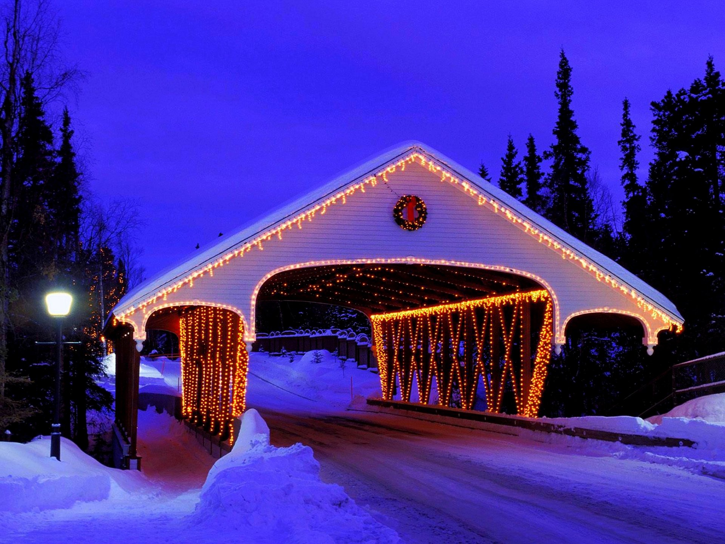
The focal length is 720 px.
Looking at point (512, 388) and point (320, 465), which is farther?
point (512, 388)

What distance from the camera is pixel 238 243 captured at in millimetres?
14836

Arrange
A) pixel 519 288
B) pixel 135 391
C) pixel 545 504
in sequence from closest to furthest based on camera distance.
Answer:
pixel 545 504
pixel 135 391
pixel 519 288

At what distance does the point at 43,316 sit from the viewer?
21422mm

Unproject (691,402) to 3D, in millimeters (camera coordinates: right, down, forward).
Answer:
(6914, 2749, 15117)

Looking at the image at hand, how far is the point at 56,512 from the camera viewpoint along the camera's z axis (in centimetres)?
805

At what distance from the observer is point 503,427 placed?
18328 millimetres

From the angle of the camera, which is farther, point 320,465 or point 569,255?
point 569,255

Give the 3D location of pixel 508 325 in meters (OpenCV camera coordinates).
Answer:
(4.18, 1.52, 20.67)

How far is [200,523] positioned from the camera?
747 centimetres

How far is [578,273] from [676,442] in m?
5.45

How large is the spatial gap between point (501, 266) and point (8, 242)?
13854 millimetres

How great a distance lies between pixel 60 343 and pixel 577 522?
770cm

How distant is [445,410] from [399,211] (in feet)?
29.6

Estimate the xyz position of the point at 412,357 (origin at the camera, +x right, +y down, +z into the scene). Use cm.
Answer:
(183, 313, 2633)

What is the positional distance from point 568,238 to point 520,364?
447 cm

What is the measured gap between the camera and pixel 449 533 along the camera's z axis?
761 centimetres

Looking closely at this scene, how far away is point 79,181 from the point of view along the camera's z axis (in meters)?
24.1

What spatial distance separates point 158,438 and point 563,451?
677 inches

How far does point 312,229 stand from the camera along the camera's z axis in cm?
1568

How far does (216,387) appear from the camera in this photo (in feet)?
62.7

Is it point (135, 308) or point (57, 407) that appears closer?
point (57, 407)

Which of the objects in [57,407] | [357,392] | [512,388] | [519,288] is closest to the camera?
[57,407]
